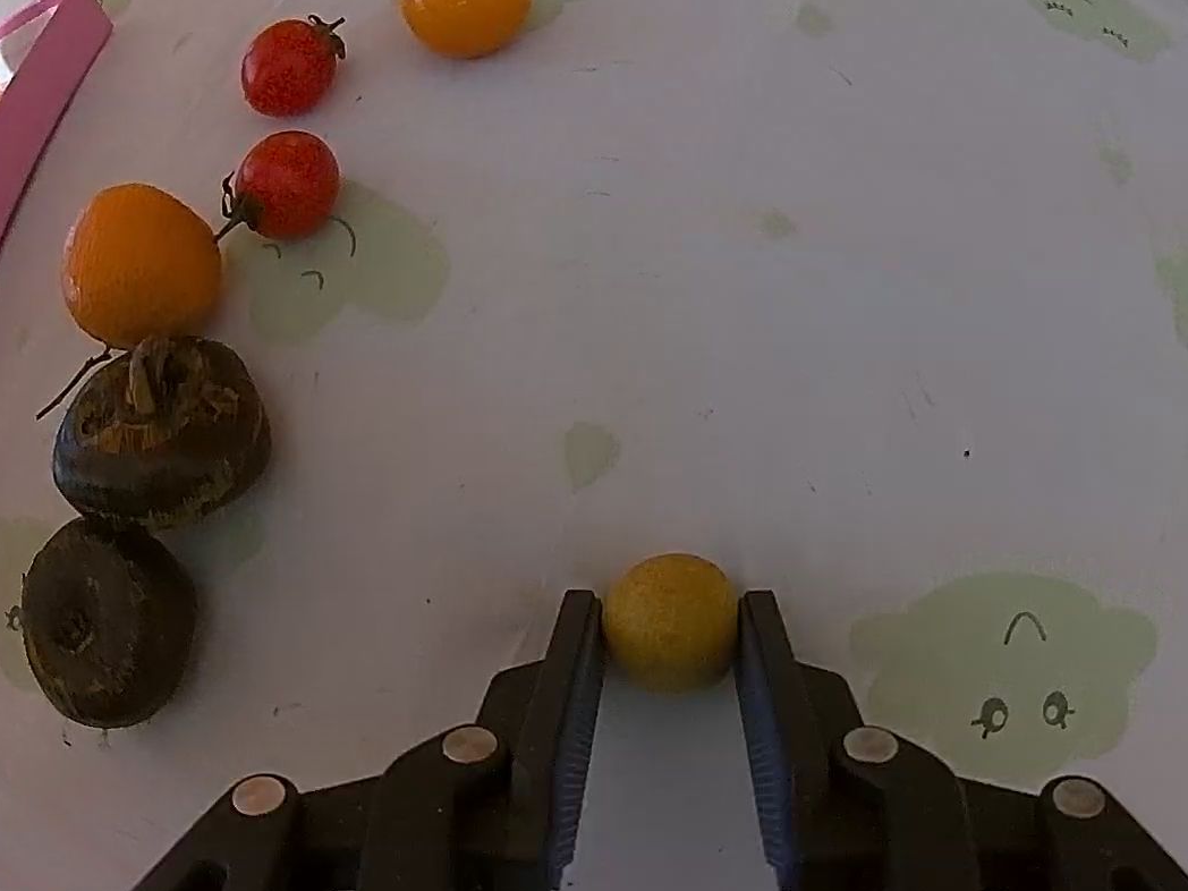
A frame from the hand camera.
the small yellow fruit at <672, 609>_width: 2.2 cm.
distance from camera to the small yellow fruit at <672, 609>: 10.9 cm.
